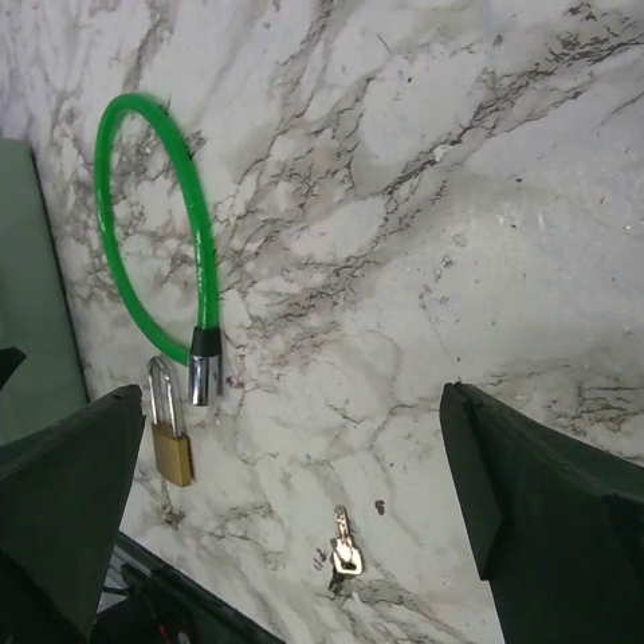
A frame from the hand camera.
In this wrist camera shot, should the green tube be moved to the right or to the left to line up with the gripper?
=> Right.
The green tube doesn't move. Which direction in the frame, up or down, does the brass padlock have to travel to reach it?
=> Up.
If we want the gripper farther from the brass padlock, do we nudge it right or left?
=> Right.
